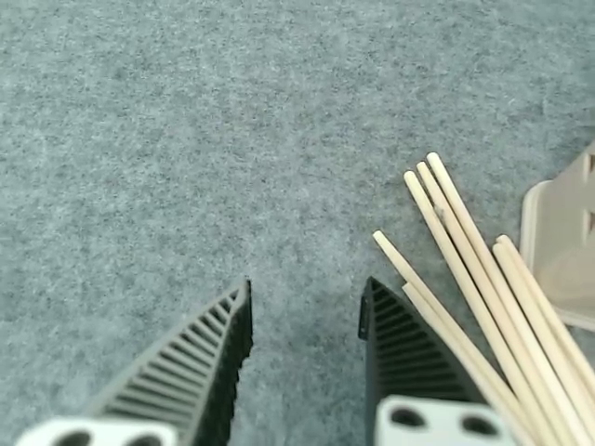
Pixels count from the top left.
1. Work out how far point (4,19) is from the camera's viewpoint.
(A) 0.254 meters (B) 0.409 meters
(A) 0.254 meters
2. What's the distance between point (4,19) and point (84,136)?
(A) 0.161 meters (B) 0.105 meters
(B) 0.105 meters
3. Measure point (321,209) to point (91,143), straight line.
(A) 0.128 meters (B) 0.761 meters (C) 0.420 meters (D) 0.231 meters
(A) 0.128 meters
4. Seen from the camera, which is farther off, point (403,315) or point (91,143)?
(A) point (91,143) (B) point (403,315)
(A) point (91,143)
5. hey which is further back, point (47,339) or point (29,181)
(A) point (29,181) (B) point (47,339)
(A) point (29,181)
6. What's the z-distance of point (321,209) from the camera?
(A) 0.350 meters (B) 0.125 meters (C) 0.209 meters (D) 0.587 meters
(C) 0.209 meters
